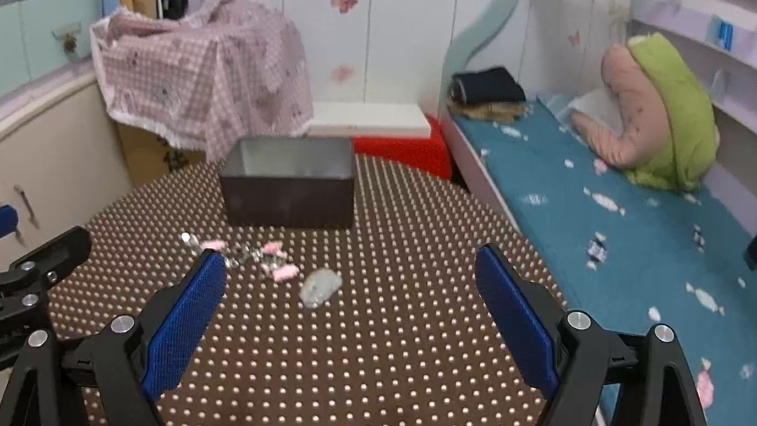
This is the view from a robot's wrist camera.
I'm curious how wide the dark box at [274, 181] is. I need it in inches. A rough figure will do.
about 6 inches

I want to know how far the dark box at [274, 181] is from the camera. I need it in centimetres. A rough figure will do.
about 34 centimetres

